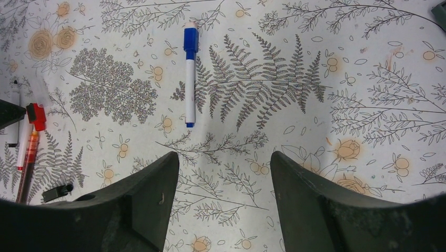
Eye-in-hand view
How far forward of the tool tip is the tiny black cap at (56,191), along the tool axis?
Approx. 3 centimeters.

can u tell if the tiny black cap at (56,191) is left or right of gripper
Should be left.

